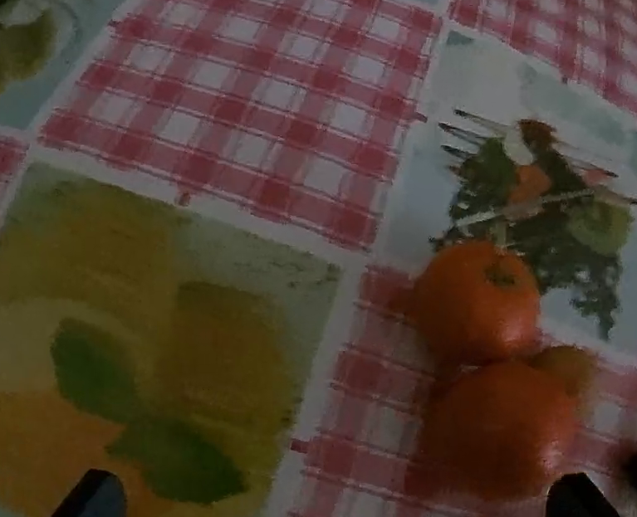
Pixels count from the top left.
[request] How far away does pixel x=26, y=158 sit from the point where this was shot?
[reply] 15.7 cm
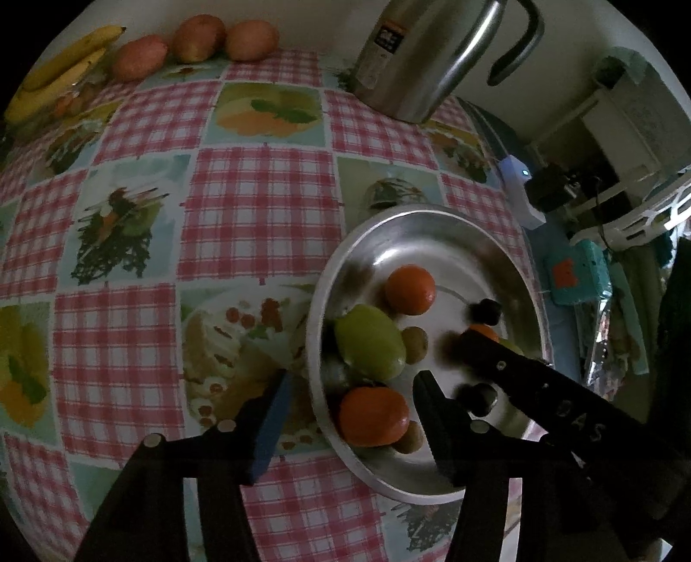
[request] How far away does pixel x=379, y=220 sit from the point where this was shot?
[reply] 17.7 cm
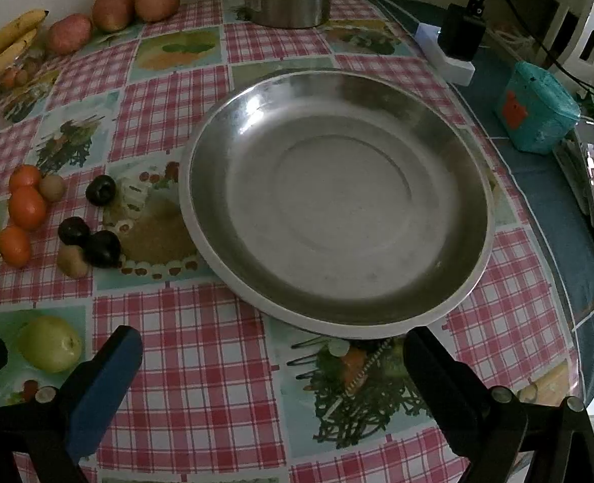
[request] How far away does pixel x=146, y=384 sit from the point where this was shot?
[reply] 16.5 cm
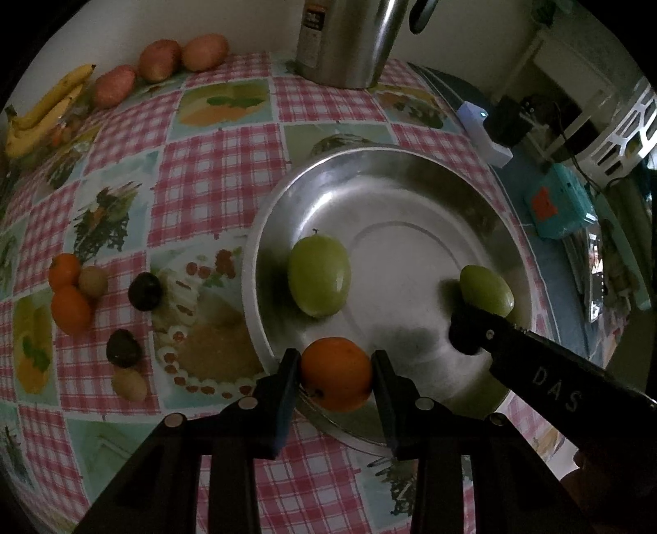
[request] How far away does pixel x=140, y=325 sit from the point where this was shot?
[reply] 14.4 cm
